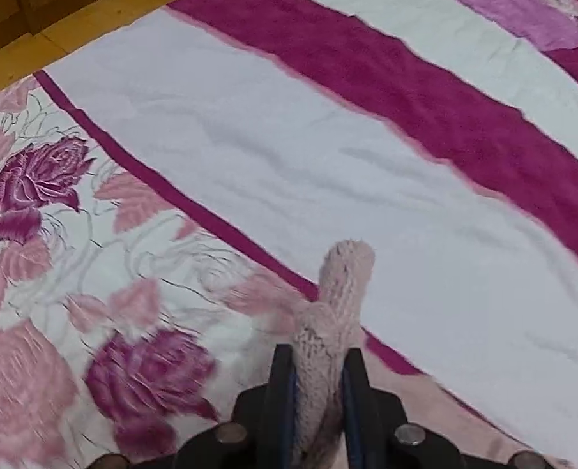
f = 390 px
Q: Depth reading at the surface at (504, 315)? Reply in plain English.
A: The distance from the camera to the surface at (504, 315) is 11.2 in.
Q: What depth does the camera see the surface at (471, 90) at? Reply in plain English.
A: From where the picture was taken, the surface at (471, 90) is about 17.8 in away.
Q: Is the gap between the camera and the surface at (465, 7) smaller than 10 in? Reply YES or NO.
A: NO.
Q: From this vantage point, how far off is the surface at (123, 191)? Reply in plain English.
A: The camera's distance to the surface at (123, 191) comes out to 12.5 in.
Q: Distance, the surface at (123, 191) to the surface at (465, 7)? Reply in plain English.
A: Measured in 3D, the distance from the surface at (123, 191) to the surface at (465, 7) is 27.2 in.
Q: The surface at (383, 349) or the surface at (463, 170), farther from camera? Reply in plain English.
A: Between the surface at (383, 349) and the surface at (463, 170), the more distant from the lens is the surface at (463, 170).
